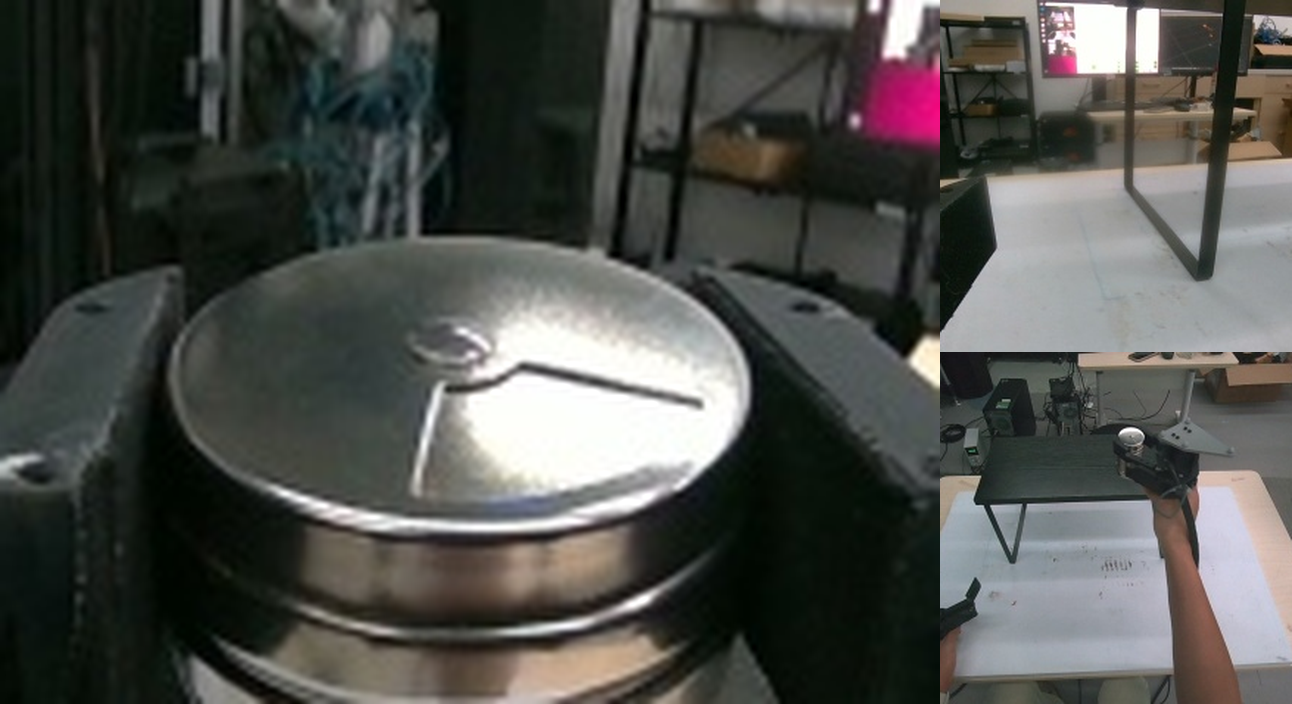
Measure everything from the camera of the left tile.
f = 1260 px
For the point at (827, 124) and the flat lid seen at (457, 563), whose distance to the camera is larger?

the point at (827, 124)

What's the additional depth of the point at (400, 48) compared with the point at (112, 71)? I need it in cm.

102 centimeters

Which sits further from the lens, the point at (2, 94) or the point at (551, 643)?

the point at (2, 94)

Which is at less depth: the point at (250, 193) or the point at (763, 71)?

the point at (250, 193)

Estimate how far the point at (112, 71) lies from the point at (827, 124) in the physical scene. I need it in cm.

214 centimeters

